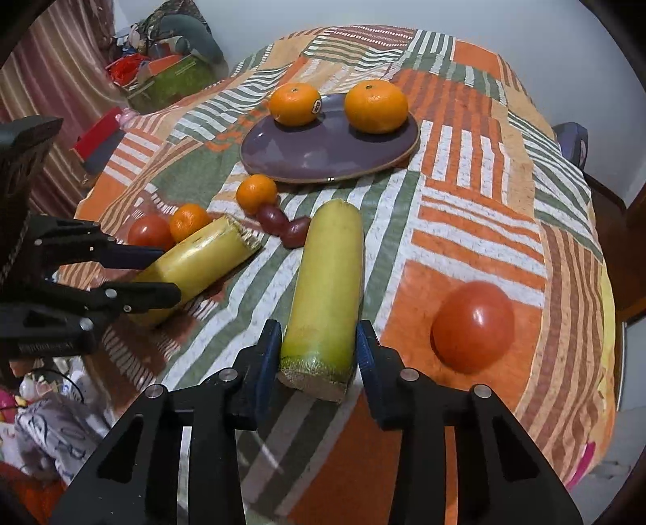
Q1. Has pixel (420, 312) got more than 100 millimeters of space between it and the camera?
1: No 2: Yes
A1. 2

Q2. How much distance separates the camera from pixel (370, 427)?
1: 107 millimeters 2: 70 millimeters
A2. 1

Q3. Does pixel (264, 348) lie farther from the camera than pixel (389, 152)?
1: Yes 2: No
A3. 2

